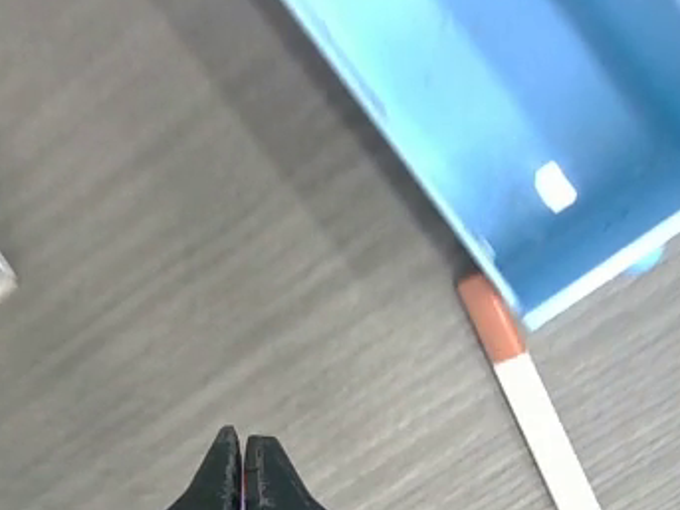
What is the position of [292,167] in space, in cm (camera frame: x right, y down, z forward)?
(-1.7, -3.0, 27.5)

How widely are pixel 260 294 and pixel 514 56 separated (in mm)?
115

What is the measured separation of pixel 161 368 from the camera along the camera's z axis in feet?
0.921

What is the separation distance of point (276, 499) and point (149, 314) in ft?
0.618

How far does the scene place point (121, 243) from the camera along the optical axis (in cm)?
28.0

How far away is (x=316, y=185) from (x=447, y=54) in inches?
2.36

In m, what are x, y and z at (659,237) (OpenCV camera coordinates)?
(0.074, -0.004, 0.191)

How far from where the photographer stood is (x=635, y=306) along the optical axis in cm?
27.0

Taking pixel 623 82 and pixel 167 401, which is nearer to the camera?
pixel 623 82

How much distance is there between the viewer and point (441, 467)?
0.903 ft

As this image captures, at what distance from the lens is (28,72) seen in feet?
0.919

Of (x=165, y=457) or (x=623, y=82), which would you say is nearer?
(x=623, y=82)

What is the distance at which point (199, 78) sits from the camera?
0.276 meters

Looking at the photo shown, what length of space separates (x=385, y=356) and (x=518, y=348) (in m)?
0.045

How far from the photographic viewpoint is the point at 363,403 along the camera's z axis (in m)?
0.276

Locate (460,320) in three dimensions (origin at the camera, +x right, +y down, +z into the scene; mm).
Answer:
(41, 23, 273)

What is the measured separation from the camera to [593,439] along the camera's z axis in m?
0.272

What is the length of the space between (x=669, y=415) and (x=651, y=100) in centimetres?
10.4

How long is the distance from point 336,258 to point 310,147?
39mm

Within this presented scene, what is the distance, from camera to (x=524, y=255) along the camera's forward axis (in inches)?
10.48
